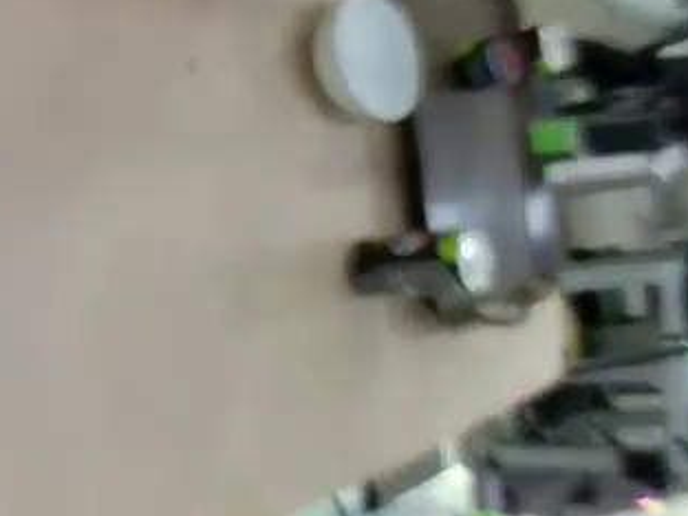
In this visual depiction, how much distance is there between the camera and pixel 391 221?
873 millimetres

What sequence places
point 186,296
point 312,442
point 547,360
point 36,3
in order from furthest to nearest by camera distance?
point 547,360 > point 312,442 > point 186,296 > point 36,3

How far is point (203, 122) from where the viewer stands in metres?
0.622

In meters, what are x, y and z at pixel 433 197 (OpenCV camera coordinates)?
(0.099, -0.066, 0.873)

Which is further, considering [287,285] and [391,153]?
[391,153]

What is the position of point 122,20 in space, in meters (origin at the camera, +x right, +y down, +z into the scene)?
(-0.157, -0.173, 0.548)

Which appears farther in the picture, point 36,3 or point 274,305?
point 274,305

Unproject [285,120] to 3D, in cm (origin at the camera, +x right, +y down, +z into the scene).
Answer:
(-5.1, -12.5, 71.6)

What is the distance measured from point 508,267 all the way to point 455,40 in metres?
0.297

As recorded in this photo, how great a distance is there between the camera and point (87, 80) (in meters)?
0.519

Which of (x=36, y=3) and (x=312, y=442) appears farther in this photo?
(x=312, y=442)

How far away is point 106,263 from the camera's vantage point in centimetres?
53.0

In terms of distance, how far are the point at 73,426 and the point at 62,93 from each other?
0.735 ft

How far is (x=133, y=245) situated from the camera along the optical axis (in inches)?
21.75

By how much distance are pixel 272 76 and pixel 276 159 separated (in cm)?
7.6

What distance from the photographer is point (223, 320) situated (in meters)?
0.638

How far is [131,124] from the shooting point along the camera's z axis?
0.553 metres

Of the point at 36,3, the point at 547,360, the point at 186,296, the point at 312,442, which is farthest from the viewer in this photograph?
the point at 547,360

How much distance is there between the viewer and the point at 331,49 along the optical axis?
717mm

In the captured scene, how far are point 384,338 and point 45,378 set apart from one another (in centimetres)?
44.6

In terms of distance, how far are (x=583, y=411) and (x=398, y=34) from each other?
9.371ft

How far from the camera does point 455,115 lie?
94.0 centimetres

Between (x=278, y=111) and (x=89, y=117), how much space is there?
223 mm
